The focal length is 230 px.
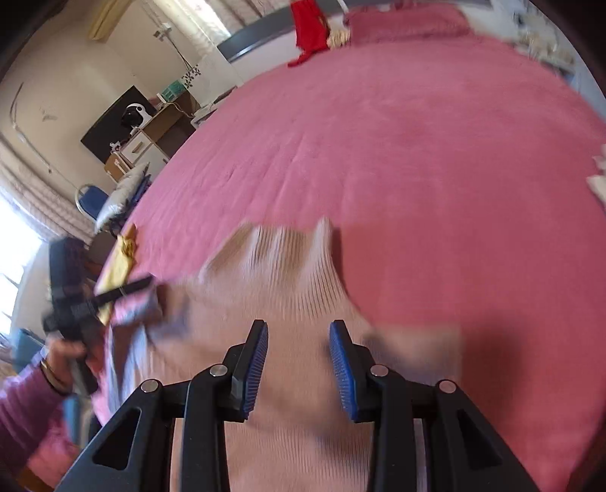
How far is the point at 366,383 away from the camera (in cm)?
7.3

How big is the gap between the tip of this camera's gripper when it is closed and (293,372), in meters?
0.05

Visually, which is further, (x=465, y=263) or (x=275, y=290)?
(x=275, y=290)

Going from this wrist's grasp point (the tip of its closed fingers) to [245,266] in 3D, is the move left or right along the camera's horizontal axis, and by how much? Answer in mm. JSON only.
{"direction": "left", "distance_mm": 54}

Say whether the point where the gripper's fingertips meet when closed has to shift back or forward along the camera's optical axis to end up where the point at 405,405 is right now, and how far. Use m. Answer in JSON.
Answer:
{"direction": "back", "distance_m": 0.072}

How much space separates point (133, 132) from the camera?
1314mm

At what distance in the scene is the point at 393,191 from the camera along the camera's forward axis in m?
0.19

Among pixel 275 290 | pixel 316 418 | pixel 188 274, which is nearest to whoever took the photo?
pixel 316 418

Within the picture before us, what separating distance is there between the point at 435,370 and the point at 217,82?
2.10 metres

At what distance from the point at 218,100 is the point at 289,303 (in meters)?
1.91

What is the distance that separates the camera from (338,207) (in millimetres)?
213

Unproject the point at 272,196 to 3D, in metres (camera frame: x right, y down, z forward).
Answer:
(-0.032, -0.085, 0.272)

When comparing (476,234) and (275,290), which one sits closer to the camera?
(476,234)

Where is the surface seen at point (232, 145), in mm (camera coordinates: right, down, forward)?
(-148, -270, 457)

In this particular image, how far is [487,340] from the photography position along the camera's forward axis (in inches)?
4.06

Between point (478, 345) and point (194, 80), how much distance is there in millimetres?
2262

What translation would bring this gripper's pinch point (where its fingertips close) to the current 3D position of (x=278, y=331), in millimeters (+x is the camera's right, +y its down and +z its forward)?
(-16, 15, 47)

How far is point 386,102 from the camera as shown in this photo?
284mm

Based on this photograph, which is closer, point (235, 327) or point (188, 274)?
point (235, 327)

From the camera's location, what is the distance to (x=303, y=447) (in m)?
0.12

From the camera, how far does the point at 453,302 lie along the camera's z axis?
12.6 cm

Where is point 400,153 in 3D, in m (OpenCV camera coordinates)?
(0.110, -0.122, 0.213)

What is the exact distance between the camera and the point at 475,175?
157 mm

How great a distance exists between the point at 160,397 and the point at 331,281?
14.0cm

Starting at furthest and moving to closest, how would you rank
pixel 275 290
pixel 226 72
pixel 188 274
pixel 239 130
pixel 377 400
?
1. pixel 226 72
2. pixel 239 130
3. pixel 188 274
4. pixel 275 290
5. pixel 377 400

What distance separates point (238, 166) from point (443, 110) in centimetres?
34.4

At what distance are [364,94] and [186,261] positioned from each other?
419mm
